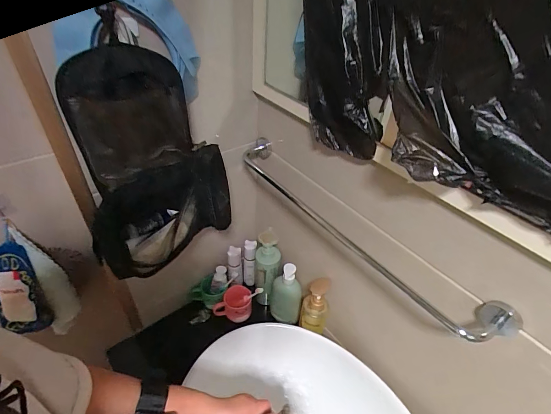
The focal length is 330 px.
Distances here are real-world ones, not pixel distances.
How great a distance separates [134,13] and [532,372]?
0.936 meters

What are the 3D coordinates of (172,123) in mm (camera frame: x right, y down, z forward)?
(-179, -144, 568)

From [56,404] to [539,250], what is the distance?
55.7 centimetres

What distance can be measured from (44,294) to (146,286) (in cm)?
22.5

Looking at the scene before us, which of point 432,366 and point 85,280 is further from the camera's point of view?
point 85,280

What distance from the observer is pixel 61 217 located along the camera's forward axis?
763 millimetres

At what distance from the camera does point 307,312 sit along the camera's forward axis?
2.472ft

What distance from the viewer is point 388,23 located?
40.8 cm

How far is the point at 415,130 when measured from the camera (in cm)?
39.4

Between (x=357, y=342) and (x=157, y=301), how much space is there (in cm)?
53.1

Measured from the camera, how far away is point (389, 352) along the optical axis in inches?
29.70

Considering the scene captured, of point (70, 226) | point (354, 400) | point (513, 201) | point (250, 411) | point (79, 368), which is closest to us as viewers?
point (513, 201)

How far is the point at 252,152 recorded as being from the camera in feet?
2.470

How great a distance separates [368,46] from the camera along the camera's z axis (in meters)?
0.432

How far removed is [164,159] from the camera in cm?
60.6

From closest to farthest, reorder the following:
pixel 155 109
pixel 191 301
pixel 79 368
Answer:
pixel 79 368
pixel 155 109
pixel 191 301

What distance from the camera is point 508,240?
39.3 centimetres

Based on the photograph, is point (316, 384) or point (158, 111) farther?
point (316, 384)

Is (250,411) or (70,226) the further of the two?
(70,226)

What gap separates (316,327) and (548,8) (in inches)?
26.92

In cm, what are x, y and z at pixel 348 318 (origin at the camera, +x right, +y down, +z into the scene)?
(17.7, 27.0, 79.3)

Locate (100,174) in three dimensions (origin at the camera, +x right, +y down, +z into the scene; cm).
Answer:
(-29.8, -5.5, 55.9)

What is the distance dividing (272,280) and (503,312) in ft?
1.777
